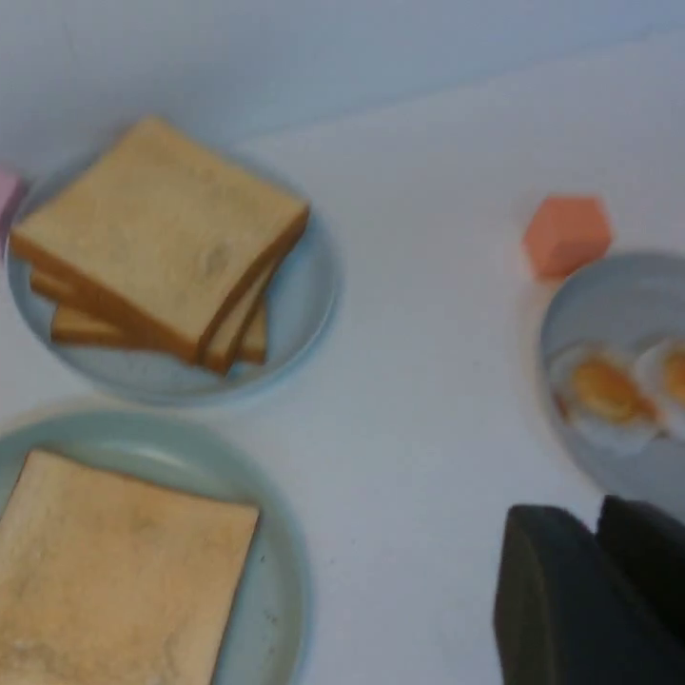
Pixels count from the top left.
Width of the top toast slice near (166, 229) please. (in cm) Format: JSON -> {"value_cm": 10.9}
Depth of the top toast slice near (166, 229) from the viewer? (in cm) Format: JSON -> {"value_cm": 44.9}
